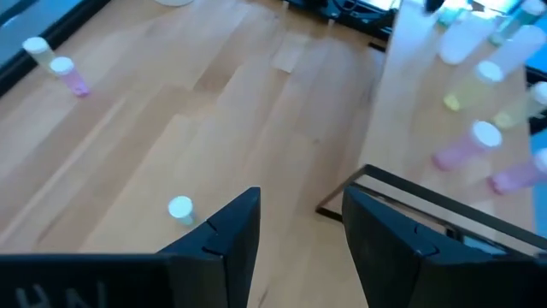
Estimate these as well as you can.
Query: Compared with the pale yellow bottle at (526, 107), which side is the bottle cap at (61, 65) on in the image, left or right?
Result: left
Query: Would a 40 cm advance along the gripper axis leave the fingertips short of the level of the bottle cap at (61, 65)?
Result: no
